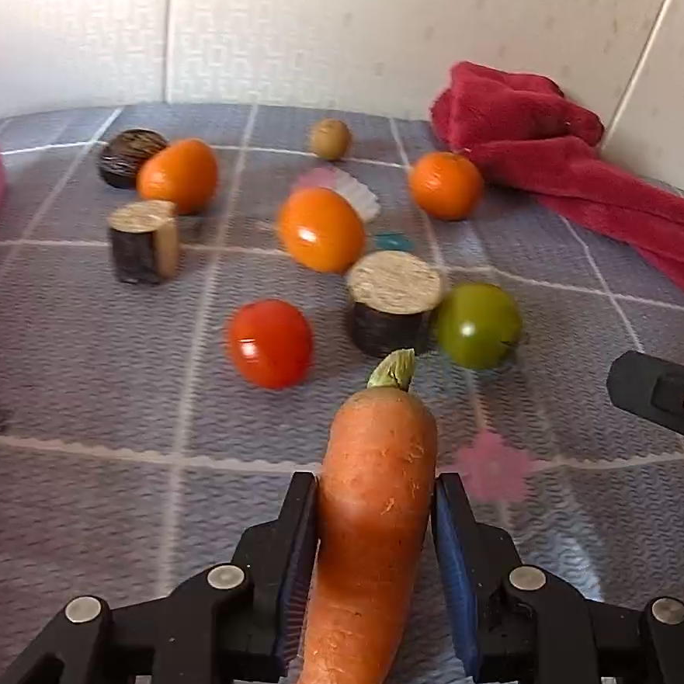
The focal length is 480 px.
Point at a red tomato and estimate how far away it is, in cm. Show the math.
Location: (271, 344)
Opposite edges: (270, 299), (270, 389)
Apparent span = 389 - 299 = 90 px
Real span ≈ 2.9 cm
Distance = focal length · real span / apparent span = 480 · 2.9 / 90 = 15.5 cm
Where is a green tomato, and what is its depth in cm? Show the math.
Location: (479, 326)
Opposite edges: (452, 362), (502, 289)
Apparent span = √((502 - 452)² + (362 - 289)²) = 88 px
Real span ≈ 3.2 cm
Distance = focal length · real span / apparent span = 480 · 3.2 / 88 = 17.5 cm
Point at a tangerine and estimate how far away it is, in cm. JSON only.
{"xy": [446, 185], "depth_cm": 23.2}
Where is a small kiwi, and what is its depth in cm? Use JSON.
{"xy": [331, 138], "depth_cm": 25.9}
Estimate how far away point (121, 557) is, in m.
0.11
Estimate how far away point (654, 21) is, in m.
0.28
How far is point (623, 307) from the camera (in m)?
0.24
